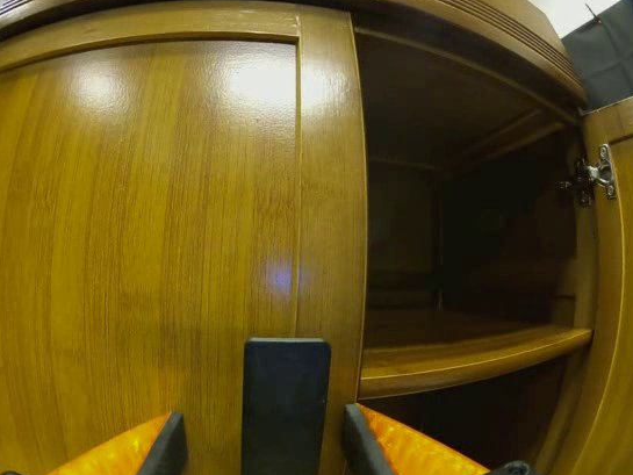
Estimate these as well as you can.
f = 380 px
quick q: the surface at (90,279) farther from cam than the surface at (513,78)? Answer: No
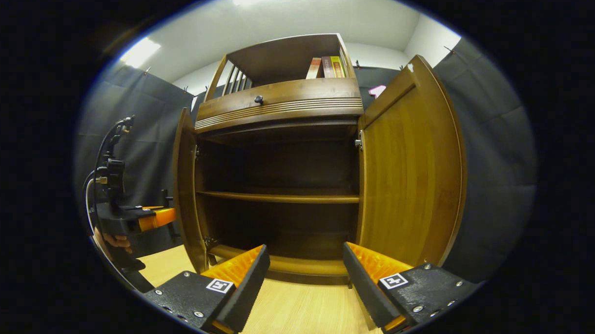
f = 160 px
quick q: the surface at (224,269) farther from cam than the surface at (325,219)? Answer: No
